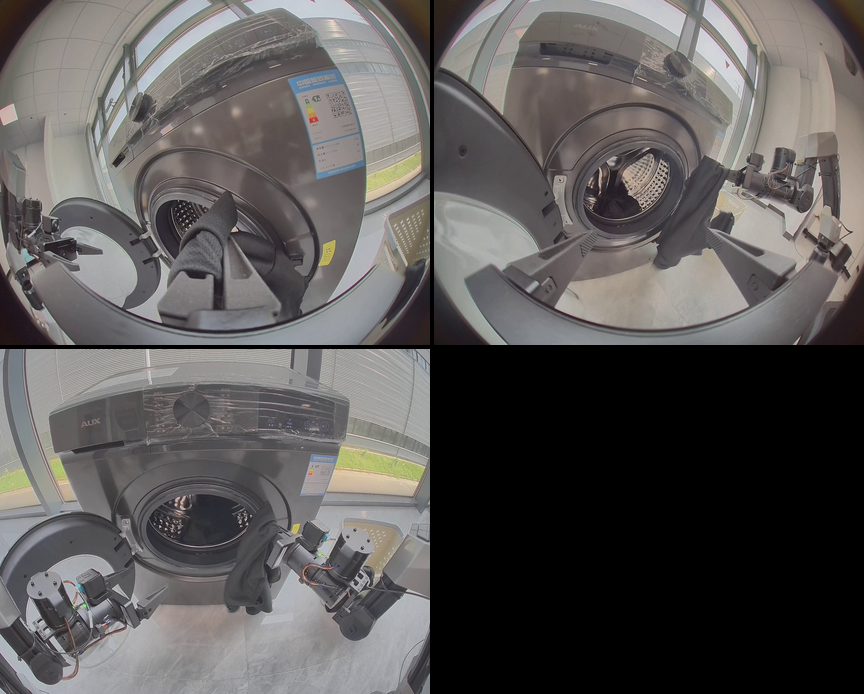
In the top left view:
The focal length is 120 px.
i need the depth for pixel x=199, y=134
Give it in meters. 0.148
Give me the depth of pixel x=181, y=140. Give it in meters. 0.162
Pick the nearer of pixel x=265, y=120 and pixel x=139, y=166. pixel x=265, y=120
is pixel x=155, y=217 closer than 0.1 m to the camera No.
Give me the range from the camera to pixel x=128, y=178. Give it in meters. 0.276
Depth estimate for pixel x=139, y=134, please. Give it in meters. 0.197
